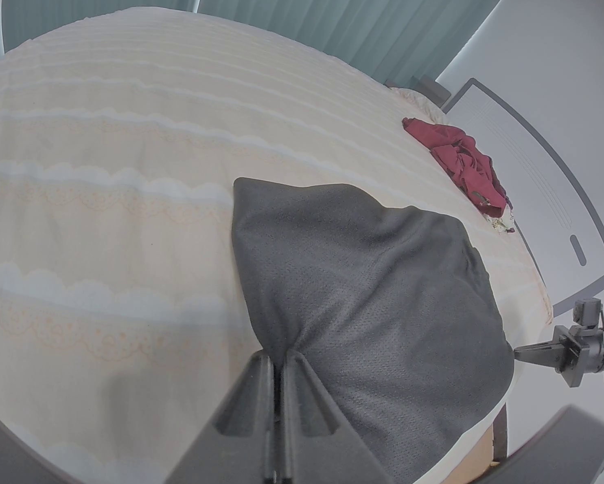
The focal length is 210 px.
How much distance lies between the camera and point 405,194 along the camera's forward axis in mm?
269

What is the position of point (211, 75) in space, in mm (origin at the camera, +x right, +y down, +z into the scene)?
(-117, -228, 223)

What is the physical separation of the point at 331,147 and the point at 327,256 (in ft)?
0.539

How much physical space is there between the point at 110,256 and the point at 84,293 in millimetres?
23

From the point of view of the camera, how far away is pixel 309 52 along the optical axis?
69.3 centimetres

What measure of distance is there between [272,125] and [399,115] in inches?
25.27

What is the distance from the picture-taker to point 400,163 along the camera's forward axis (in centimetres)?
33.0

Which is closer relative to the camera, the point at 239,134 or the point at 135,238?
the point at 135,238

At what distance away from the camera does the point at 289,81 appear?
1.064 ft

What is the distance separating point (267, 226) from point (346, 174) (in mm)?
136

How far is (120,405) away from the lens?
52 millimetres

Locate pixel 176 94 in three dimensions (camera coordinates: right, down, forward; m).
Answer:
(-0.127, -0.157, 0.169)

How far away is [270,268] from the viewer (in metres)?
0.107

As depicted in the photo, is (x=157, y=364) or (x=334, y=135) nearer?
(x=157, y=364)

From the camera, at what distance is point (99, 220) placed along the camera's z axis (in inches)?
3.28

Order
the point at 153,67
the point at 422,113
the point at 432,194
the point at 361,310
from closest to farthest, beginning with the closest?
the point at 361,310 < the point at 153,67 < the point at 432,194 < the point at 422,113

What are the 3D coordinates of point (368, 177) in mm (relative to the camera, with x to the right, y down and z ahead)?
(80, -77, 242)

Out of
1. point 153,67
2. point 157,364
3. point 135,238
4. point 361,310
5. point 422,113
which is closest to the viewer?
point 157,364

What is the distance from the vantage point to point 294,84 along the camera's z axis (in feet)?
1.069

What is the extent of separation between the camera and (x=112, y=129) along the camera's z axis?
4.46 inches

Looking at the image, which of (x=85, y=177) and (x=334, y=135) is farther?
(x=334, y=135)

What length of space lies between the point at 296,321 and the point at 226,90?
0.876 ft

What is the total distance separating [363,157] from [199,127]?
20.1cm
